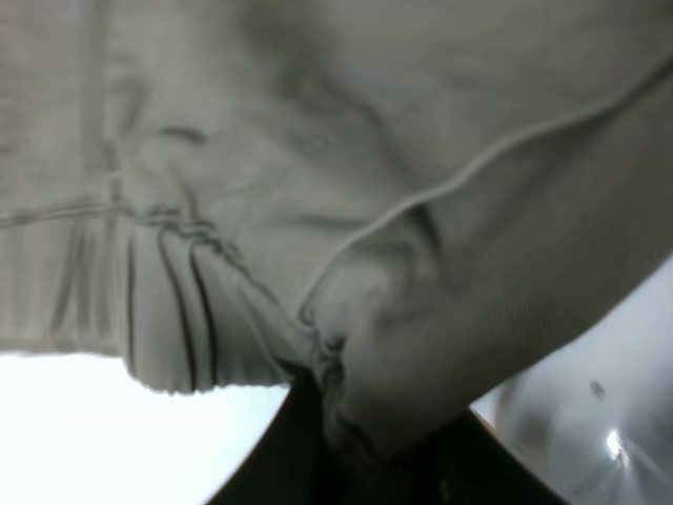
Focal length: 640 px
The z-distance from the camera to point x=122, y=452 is 11.8 inches.
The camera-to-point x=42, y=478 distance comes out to 11.9 inches.
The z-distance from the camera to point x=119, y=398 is 11.7 inches.
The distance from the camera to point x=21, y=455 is 11.9 inches.
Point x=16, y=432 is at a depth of 11.8 inches.
